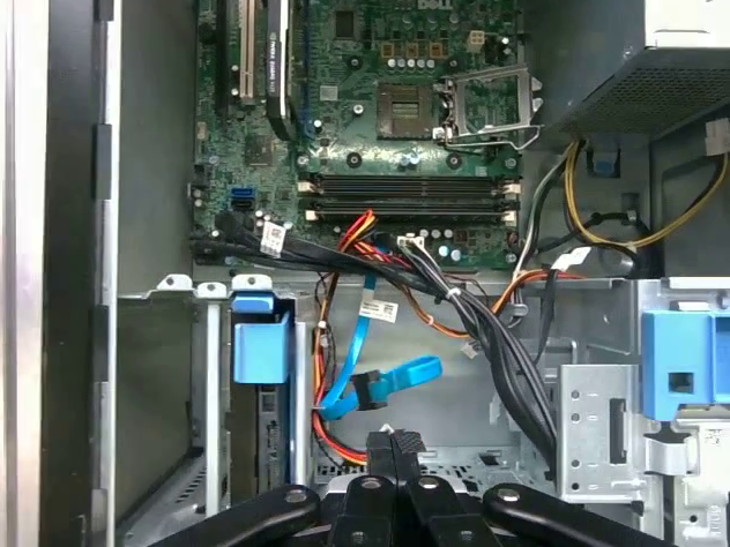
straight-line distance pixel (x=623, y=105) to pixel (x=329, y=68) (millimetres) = 203
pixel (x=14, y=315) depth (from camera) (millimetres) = 355
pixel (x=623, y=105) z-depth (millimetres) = 272
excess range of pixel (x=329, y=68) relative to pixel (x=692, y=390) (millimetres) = 158
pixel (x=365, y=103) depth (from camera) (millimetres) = 346
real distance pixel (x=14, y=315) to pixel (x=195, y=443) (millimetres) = 176
